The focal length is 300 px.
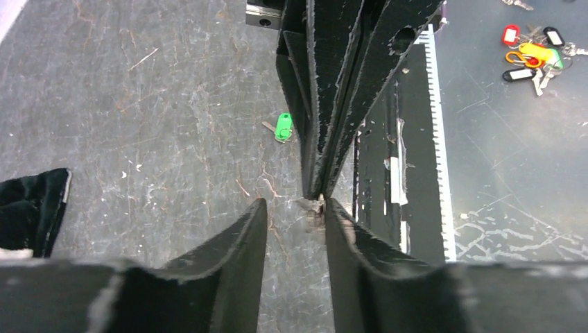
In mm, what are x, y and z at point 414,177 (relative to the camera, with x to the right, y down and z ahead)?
(163, 14, 422)

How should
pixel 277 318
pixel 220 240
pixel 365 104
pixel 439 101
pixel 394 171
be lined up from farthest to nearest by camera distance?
pixel 439 101
pixel 394 171
pixel 277 318
pixel 365 104
pixel 220 240

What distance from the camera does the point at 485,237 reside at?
0.384 metres

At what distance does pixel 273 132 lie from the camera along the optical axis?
47.0 centimetres

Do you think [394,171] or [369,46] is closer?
[369,46]

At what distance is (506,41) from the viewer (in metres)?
0.500

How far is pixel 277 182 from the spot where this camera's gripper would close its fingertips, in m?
0.290

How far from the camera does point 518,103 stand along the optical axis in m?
0.456

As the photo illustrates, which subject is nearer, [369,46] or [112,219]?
[369,46]

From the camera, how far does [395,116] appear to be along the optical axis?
0.464 meters

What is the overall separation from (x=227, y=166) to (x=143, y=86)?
228 millimetres

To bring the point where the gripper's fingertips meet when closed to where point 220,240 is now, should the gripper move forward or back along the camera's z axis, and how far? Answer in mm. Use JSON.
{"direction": "back", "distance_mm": 54}

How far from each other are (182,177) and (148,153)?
7.5 centimetres

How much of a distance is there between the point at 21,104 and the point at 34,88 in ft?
0.118

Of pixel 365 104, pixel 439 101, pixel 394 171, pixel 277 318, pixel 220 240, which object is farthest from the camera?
pixel 439 101

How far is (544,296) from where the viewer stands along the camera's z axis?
3.1 centimetres

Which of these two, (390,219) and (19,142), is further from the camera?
(19,142)

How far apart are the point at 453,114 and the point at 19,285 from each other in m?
0.511

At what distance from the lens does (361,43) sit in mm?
106

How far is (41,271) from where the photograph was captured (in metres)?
0.034

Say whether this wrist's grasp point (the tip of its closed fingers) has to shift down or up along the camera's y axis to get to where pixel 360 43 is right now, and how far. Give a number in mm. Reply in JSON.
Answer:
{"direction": "up", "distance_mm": 63}

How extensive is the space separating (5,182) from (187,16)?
0.412m

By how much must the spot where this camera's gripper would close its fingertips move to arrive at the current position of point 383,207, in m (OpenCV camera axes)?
(0.118, 0.036, 0.262)

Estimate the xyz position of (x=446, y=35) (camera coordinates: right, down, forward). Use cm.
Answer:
(25.8, -23.0, 51.9)

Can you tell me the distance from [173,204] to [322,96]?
0.381m

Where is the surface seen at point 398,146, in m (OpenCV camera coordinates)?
(0.147, -0.032, 0.442)

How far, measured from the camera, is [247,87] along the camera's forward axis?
0.508 meters
